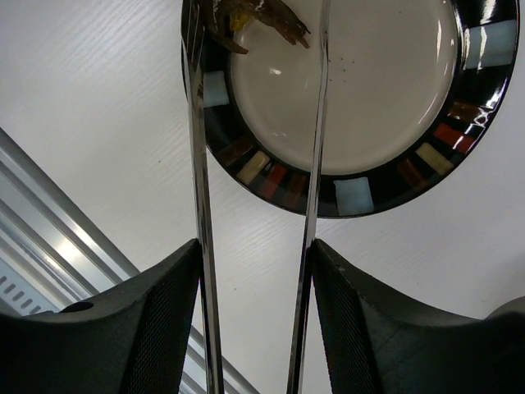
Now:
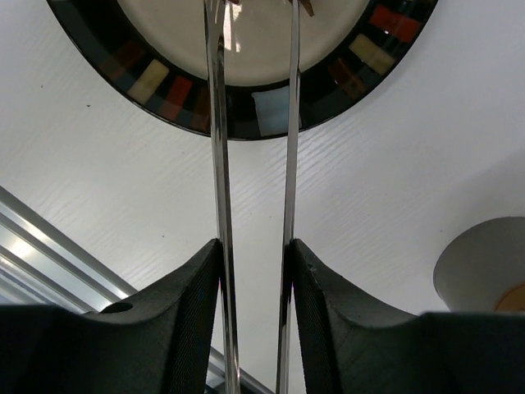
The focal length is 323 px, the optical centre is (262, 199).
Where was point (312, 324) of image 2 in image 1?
on the gripper
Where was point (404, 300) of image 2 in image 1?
hidden
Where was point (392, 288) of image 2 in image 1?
hidden
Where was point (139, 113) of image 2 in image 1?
[235, 186]
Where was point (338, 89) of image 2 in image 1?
[405, 182]
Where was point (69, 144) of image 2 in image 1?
[171, 206]
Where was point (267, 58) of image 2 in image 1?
[347, 154]
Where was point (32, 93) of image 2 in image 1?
[151, 164]
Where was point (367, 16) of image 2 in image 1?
[431, 129]
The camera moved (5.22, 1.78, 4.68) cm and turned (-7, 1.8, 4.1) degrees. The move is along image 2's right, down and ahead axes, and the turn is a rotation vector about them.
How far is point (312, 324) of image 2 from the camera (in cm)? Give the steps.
In image 1: it moves with the camera, so can't triangulate
Depth by eye ~ 8.7 cm
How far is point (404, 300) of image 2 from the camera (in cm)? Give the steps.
In image 1: hidden, so can't triangulate
Depth by eye ~ 30.7 cm
